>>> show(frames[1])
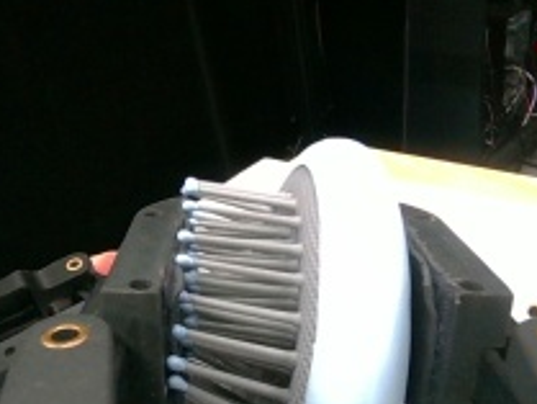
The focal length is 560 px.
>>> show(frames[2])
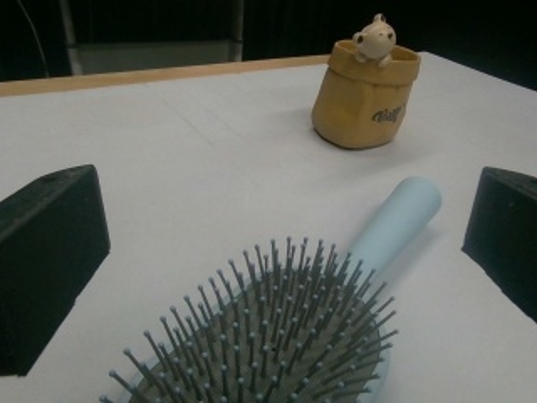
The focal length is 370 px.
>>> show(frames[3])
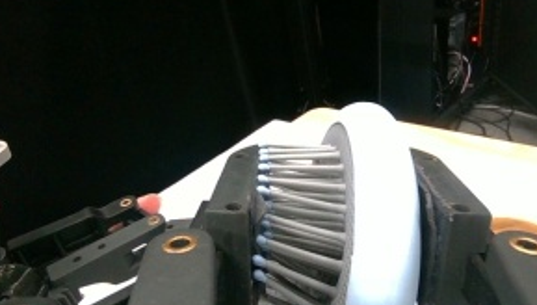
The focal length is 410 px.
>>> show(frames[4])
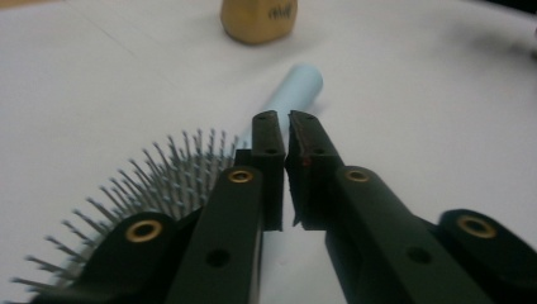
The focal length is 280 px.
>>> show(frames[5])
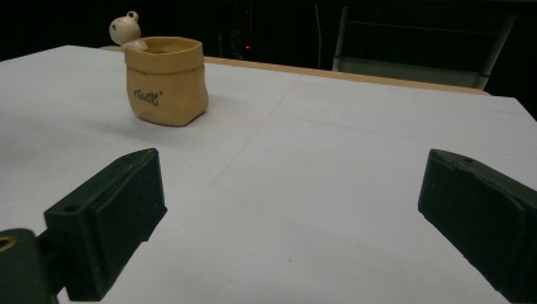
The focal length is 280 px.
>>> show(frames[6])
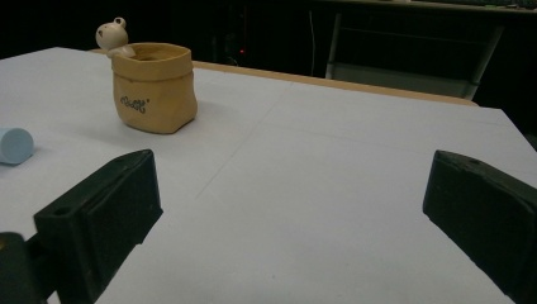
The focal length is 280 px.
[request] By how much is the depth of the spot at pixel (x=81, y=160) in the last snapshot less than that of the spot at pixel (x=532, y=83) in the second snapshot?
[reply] 0.483 metres
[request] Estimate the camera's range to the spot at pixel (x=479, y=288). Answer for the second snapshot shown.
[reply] Approx. 0.204 metres
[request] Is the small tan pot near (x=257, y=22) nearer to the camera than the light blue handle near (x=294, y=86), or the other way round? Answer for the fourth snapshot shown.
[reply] The light blue handle
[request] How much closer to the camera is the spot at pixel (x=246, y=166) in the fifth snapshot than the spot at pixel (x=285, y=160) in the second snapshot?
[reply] 0.059 metres
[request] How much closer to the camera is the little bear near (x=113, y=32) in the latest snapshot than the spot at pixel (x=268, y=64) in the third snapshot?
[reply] 1.314 metres
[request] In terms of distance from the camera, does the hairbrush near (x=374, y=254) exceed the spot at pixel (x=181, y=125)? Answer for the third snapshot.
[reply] No
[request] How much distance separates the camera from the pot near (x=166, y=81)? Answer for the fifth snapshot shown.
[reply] Approx. 0.263 metres
